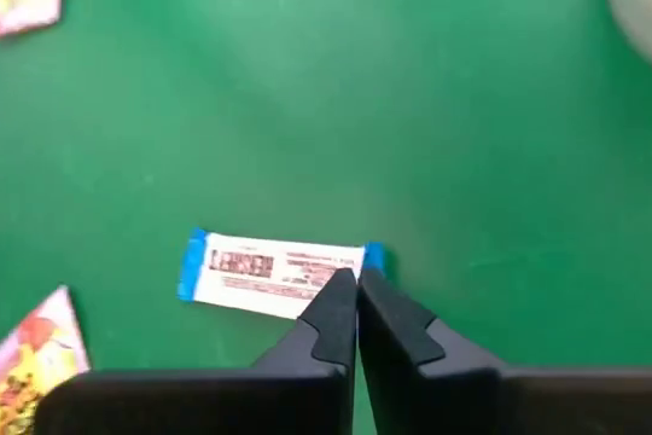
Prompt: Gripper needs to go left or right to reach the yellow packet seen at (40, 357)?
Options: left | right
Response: left

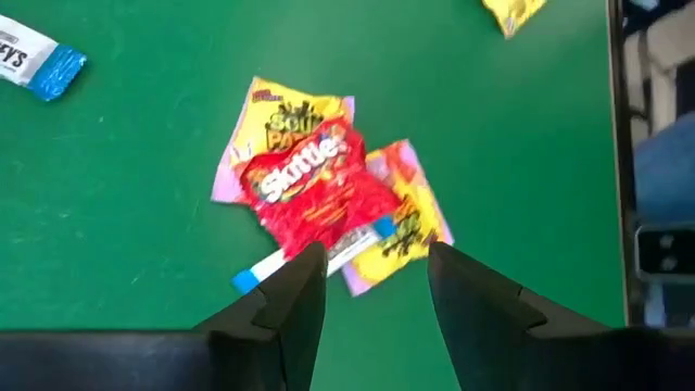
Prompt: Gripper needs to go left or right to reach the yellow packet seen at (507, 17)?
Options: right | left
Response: right

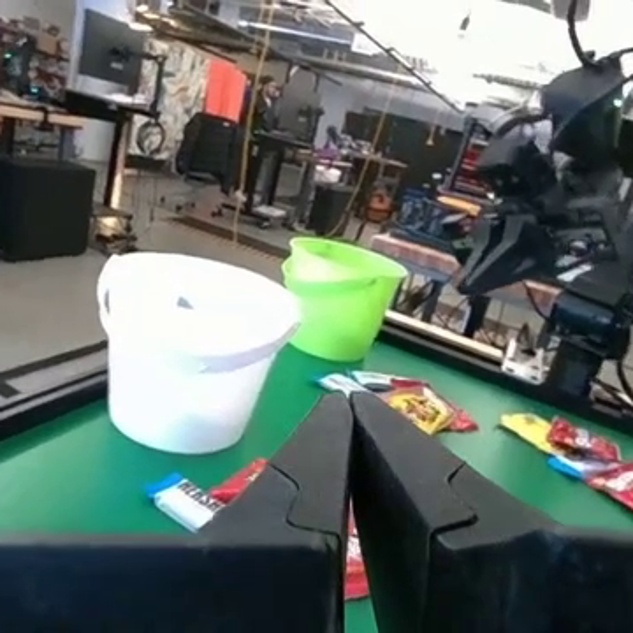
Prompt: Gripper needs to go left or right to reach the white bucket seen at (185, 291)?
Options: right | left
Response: left

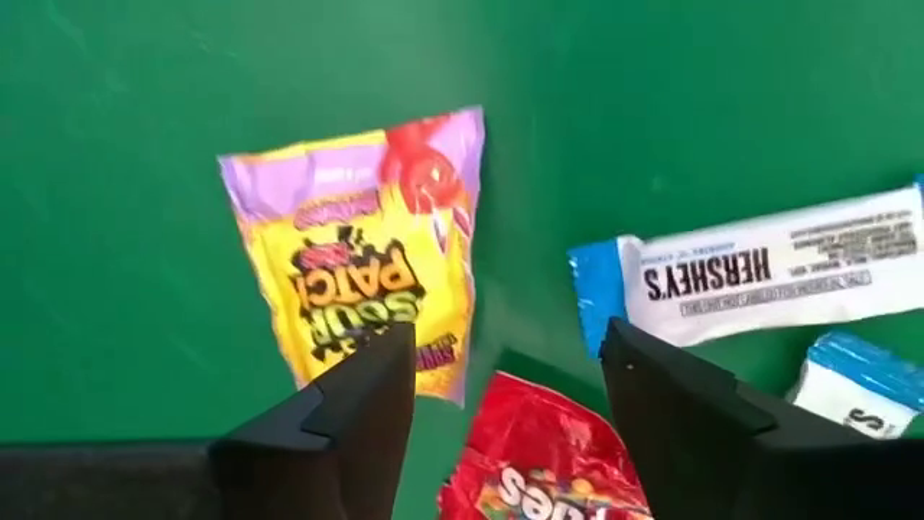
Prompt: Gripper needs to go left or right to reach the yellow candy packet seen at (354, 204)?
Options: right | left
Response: left

